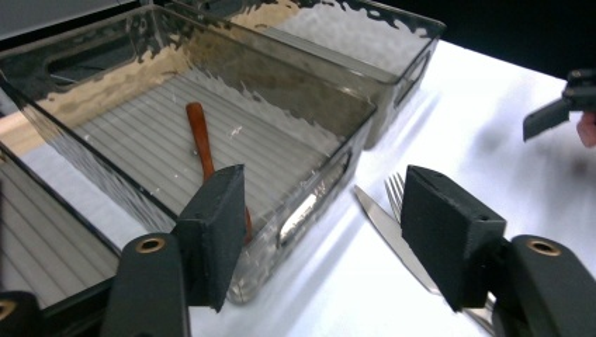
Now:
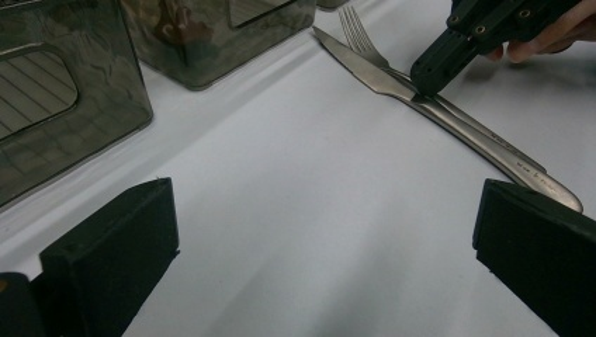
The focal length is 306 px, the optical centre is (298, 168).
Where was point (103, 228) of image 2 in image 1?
on the gripper
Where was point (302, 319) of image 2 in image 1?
out of view
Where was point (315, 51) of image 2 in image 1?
[359, 222]
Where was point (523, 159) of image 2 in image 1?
out of view
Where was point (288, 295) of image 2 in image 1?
out of view
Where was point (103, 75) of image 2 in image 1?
out of view
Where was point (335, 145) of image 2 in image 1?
out of view
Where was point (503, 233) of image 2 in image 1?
on the gripper
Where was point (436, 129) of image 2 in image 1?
out of view
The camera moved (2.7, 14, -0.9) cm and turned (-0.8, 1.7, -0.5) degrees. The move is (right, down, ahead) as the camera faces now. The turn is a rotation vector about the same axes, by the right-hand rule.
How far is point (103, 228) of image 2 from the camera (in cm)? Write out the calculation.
Match in image 1: it moves with the camera, so can't triangulate
Depth ~ 6.1 cm
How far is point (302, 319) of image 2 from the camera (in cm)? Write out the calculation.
Match in image 1: out of view, so can't triangulate
Depth ~ 12.2 cm
